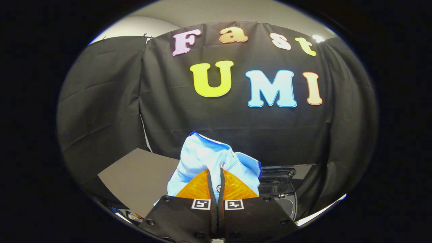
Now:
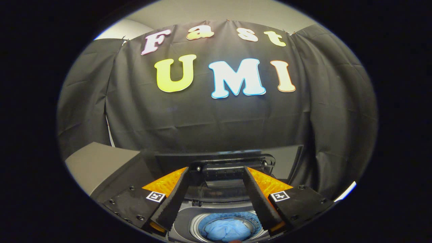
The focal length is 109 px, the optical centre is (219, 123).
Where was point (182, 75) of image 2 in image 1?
[220, 81]
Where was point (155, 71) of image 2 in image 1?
[191, 75]
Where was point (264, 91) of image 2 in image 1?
[295, 105]
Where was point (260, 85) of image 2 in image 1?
[292, 98]
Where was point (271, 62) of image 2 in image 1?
[303, 73]
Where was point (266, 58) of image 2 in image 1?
[298, 68]
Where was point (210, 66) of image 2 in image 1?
[246, 74]
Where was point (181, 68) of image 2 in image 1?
[219, 74]
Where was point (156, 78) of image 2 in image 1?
[193, 82]
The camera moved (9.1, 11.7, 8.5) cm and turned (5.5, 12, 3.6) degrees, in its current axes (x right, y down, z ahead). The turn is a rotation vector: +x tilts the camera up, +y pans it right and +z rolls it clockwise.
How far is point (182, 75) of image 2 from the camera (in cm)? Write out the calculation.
Match in image 1: (220, 81)
Lens distortion: too large to triangulate
Estimated depth: about 66.0 cm
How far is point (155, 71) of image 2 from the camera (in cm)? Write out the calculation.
Match in image 1: (191, 75)
Lens distortion: too large to triangulate
Estimated depth: about 62.4 cm
